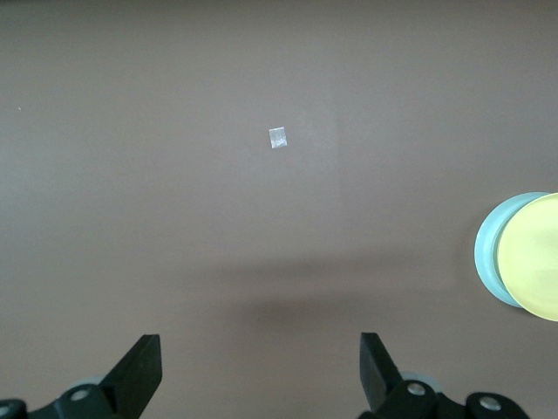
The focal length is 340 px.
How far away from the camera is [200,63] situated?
20.37 inches

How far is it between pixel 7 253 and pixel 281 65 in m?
0.55

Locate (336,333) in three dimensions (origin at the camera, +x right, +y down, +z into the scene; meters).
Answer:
(0.089, 0.193, 0.543)

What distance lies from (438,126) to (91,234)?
575mm

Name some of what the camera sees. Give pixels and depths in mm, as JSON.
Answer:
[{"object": "small pale scrap", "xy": [279, 138], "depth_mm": 521}]

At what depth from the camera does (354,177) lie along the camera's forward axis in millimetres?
520

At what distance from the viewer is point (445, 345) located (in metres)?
0.54

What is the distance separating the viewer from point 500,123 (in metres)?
0.50

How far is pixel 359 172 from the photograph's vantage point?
1.702 feet

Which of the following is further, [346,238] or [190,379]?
[190,379]

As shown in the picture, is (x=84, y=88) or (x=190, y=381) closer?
(x=84, y=88)

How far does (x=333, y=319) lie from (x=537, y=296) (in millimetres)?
286

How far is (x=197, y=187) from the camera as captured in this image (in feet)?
1.76

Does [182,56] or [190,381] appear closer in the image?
[182,56]

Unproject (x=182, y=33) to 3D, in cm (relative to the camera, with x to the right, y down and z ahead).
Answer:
(-15.2, -27.5, 51.5)

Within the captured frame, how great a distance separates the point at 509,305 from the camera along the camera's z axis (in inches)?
20.69

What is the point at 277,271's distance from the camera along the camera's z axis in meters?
0.54

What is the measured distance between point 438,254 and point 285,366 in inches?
11.95
